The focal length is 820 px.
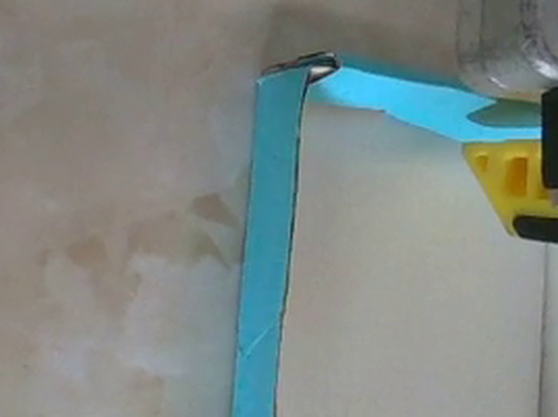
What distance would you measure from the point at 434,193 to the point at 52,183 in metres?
0.128

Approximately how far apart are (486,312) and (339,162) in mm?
78

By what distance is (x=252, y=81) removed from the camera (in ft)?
0.726

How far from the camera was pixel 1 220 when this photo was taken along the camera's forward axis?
0.583 ft

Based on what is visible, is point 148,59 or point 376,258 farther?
point 376,258

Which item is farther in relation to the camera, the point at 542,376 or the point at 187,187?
the point at 542,376

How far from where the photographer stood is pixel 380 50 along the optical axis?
25.1 centimetres

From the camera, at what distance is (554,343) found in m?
0.301

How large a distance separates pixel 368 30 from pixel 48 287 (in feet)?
0.408

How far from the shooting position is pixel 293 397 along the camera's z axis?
8.97 inches

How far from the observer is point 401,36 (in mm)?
257

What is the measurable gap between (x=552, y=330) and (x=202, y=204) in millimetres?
152

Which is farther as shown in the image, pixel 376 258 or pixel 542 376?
pixel 542 376

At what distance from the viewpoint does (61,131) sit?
0.613 feet

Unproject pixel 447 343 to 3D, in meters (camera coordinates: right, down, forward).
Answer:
(0.052, 0.042, 0.266)

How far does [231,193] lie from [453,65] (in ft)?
0.320

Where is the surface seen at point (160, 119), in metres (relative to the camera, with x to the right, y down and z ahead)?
(-0.030, -0.023, 0.204)

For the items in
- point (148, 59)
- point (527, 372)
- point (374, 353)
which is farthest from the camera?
point (527, 372)

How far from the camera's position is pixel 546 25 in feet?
0.407

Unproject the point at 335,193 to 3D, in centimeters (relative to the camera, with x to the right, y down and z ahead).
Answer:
(1.6, -0.4, 23.9)

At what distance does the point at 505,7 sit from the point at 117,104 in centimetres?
9.9

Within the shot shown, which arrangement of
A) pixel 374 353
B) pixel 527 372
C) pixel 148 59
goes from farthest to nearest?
pixel 527 372, pixel 374 353, pixel 148 59

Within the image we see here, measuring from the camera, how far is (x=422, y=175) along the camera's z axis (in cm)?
26.0
